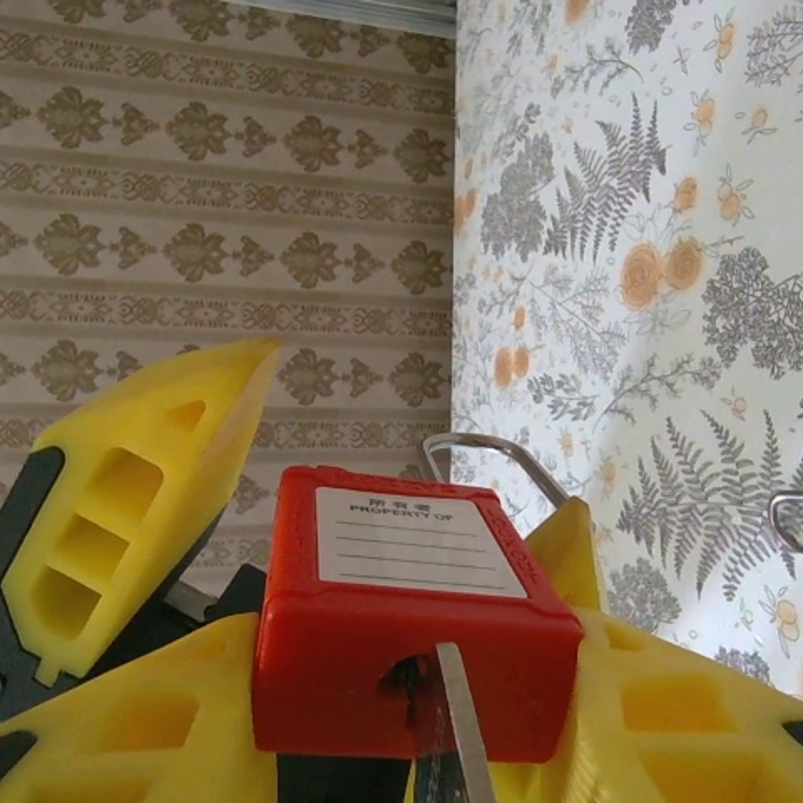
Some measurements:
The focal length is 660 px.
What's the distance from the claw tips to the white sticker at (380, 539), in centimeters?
1.8 cm
